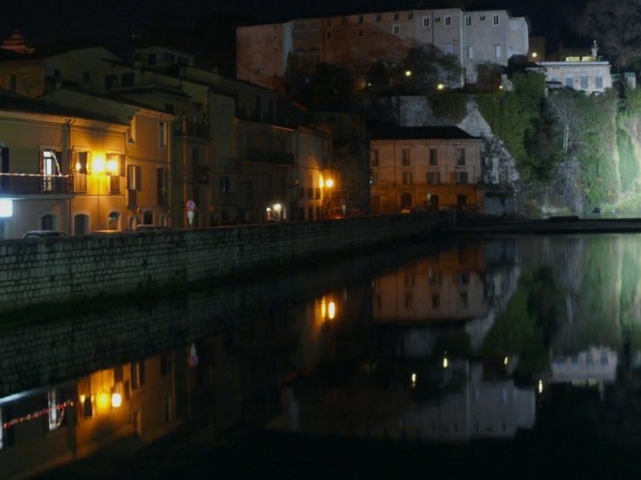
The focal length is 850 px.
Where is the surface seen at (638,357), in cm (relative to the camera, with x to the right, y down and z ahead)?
(585, 217, 1540)

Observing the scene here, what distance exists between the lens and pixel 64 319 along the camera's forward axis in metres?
21.3

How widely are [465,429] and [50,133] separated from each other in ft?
76.5

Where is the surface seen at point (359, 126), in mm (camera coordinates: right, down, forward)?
(3147, -9100, 67961)

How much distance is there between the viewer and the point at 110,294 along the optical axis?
23934 millimetres

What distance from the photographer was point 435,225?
6255 centimetres

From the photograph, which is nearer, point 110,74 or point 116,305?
point 116,305

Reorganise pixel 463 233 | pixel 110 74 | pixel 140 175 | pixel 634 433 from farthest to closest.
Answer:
pixel 463 233 > pixel 110 74 > pixel 140 175 > pixel 634 433

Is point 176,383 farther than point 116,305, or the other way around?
point 116,305

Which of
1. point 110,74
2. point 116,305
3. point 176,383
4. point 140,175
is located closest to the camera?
point 176,383

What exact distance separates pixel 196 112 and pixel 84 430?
108 ft

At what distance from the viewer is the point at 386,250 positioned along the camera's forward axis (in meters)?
46.7

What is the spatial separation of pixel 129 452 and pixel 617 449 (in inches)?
232

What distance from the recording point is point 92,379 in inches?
593

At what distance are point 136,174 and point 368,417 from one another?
26481 millimetres

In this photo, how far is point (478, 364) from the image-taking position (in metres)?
15.5

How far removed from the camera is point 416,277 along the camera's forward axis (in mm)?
32009

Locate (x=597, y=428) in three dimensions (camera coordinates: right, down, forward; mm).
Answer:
(3578, 2439, 10886)

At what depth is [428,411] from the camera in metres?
12.0

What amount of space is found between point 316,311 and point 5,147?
40.6 ft

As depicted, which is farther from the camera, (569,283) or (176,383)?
(569,283)

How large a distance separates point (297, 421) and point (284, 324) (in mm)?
9177

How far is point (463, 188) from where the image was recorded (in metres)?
73.4
